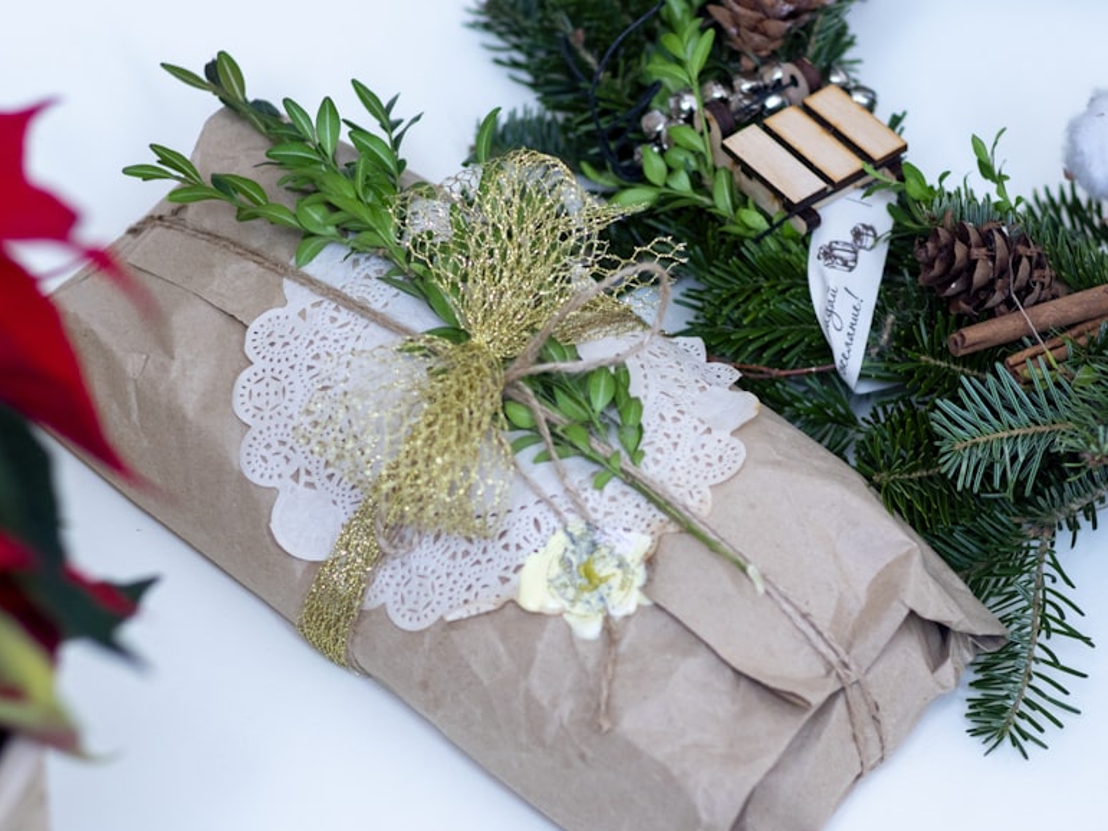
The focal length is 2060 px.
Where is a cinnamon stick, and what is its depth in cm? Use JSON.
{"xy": [1095, 302], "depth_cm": 52.0}
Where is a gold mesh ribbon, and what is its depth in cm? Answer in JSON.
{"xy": [462, 380], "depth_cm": 47.5}
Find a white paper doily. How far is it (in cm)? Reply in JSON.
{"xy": [526, 526], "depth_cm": 47.6}
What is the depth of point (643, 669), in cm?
46.5
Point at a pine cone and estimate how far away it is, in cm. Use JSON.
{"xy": [985, 268], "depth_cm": 51.0}
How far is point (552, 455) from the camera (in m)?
0.47
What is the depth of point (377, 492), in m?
0.48
